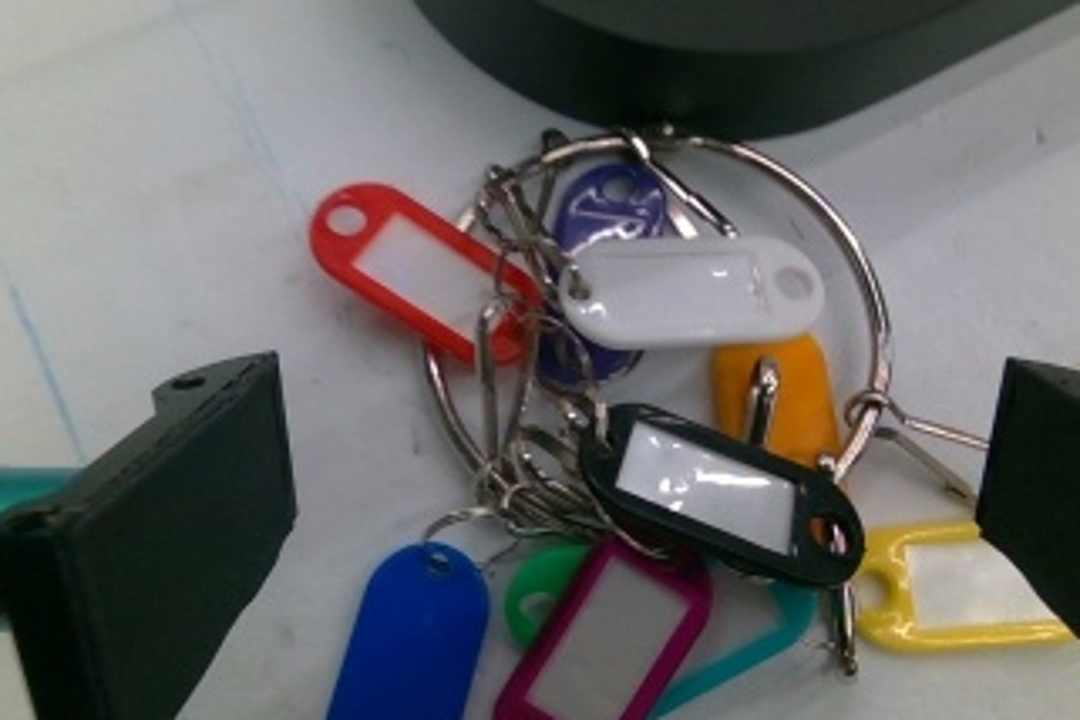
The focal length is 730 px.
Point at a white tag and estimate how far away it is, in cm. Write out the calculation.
Location: (674, 291)
Endpoints: (563, 294), (822, 294)
Apparent size = 822 - 563 = 259 px
Real size ≈ 4.8 cm
Depth = focal length × real size / apparent size = 730 × 4.8 / 259 = 13.5 cm
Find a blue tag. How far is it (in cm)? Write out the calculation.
Location: (422, 624)
Endpoints: (351, 636), (471, 669)
Apparent size = √((471 - 351)² + (669 - 636)²) = 124 px
Real size ≈ 2.1 cm
Depth = focal length × real size / apparent size = 730 × 2.1 / 124 = 12.4 cm
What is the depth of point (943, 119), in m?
0.166
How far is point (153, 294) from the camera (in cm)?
14.3
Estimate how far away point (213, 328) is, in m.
0.142
